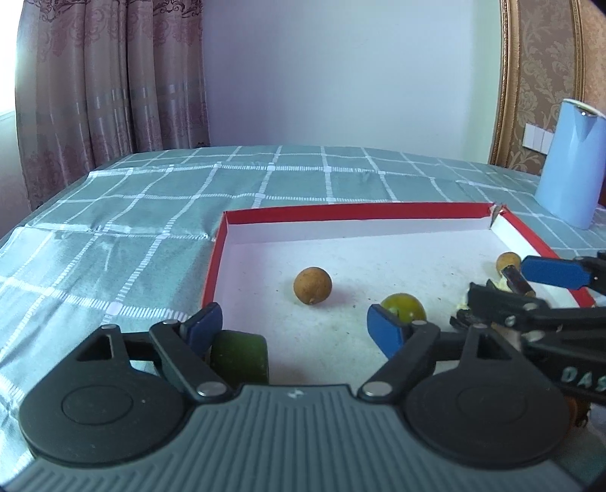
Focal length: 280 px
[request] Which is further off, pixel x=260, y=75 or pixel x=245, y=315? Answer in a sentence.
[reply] Comparing pixel x=245, y=315 and pixel x=260, y=75, the more distant object is pixel x=260, y=75.
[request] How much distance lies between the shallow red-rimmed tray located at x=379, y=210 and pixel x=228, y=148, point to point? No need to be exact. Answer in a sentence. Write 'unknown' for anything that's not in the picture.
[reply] A string stretched from the shallow red-rimmed tray located at x=379, y=210 to pixel x=228, y=148 would measure 420 mm.
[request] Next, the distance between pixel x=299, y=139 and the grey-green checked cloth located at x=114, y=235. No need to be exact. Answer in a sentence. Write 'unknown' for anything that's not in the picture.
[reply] Pixel x=299, y=139 and the grey-green checked cloth located at x=114, y=235 sit about 978 mm from each other.
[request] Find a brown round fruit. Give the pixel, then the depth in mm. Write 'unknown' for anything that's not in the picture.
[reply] x=313, y=290, 191 mm
